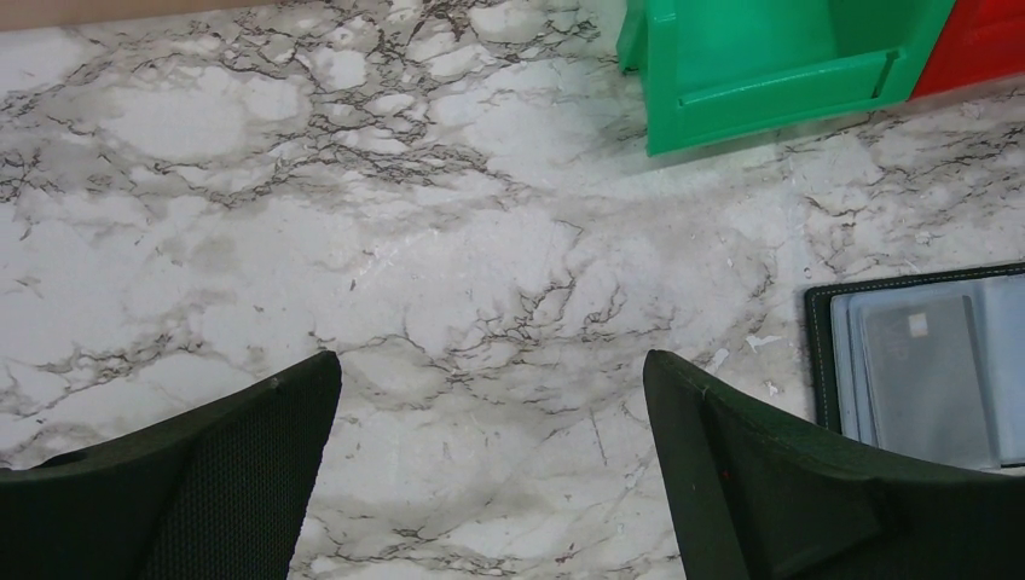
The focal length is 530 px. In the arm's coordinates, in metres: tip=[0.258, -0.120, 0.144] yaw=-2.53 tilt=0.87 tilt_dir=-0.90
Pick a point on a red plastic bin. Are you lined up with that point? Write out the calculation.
Red plastic bin: at (980, 47)
Spot straight below the gripper: (516, 329)
Error right in the picture ≈ 0.201 m
Error up in the picture ≈ 0.125 m
Picture right, in the arm's axes = (cos(yaw), sin(yaw)) = (cos(-2.53), sin(-2.53)) = (-0.819, -0.574)
Picture up, in the arm's axes = (-sin(yaw), cos(yaw)) = (0.574, -0.819)
Move = error right × picture right + error up × picture up = 0.201 × (-0.819, -0.574) + 0.125 × (0.574, -0.819) = (-0.093, -0.218) m
Goal = tip + move = (0.258, -0.120) + (-0.093, -0.218) = (0.165, -0.338) m
Distance to move = √((-0.093)² + (-0.218)²) = 0.237 m
Lined up (within 0.02 m)? 0.237 ≥ 0.02, so no
